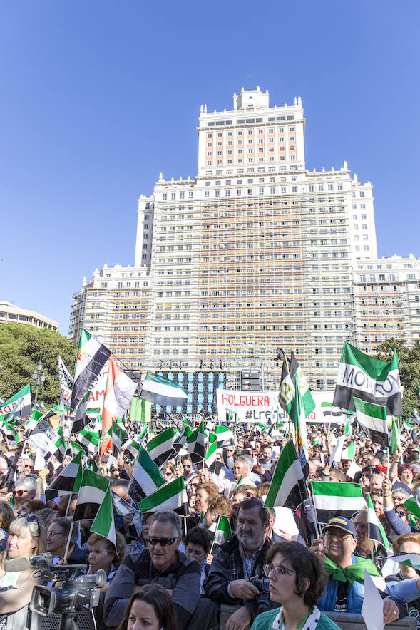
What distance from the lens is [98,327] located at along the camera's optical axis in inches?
3012

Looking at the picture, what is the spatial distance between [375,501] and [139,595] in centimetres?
405

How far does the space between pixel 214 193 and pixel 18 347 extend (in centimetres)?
4130

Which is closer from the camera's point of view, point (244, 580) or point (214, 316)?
point (244, 580)

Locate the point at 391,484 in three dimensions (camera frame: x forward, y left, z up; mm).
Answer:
(7449, -2865, -2679)

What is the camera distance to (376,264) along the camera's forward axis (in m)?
76.4

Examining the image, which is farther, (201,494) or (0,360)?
(0,360)

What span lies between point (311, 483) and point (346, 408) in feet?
17.8

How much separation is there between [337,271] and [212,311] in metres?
19.9

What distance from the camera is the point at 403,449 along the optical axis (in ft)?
44.1

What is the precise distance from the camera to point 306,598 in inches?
103

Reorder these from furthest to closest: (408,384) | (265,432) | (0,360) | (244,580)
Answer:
(0,360), (408,384), (265,432), (244,580)

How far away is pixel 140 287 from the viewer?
7846 centimetres

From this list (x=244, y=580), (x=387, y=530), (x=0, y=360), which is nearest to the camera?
(x=244, y=580)

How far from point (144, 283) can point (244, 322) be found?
19.1 m

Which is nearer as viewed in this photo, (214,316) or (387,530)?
(387,530)

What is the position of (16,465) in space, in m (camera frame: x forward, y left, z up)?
(10.18, 4.17, -3.24)

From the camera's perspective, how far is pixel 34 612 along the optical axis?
3.06 metres

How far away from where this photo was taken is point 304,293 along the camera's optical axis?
234 ft

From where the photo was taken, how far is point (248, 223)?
76.3m

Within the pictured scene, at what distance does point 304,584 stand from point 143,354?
7200 centimetres

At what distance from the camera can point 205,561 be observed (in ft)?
14.5

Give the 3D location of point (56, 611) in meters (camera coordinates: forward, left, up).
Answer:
(2.68, 0.87, -1.69)
